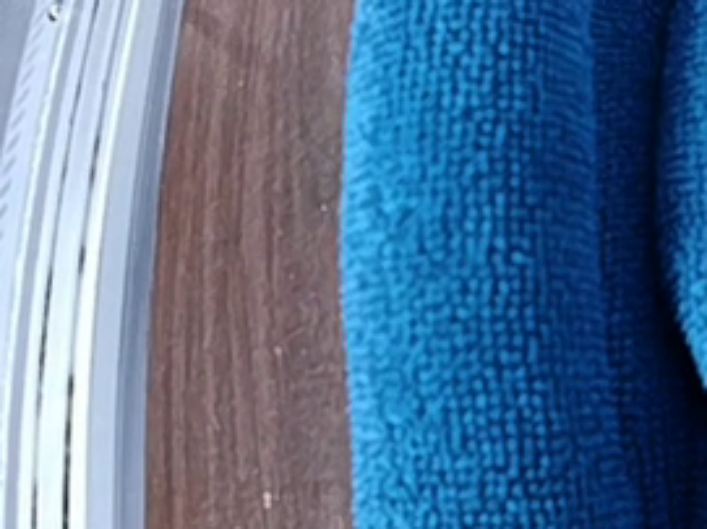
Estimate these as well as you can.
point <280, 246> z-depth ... 0.18 m
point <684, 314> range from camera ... 0.08 m
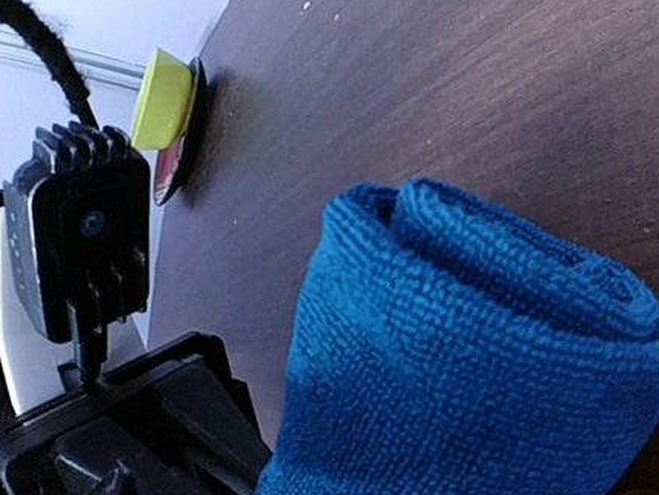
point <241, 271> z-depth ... 0.30 m
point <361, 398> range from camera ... 0.07 m
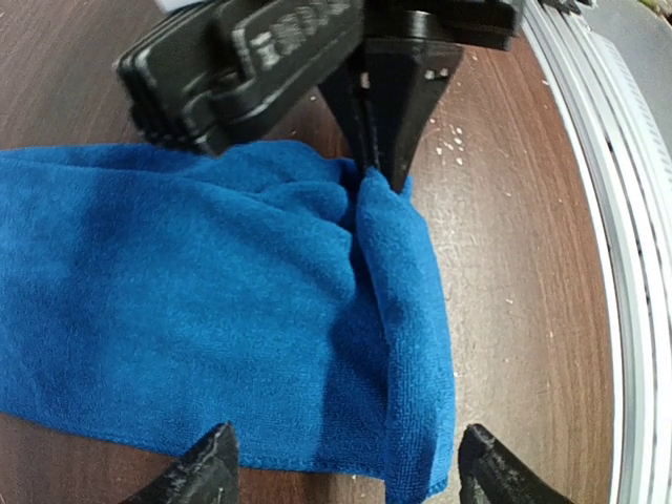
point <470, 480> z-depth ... 0.08 m
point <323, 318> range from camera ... 0.14 m
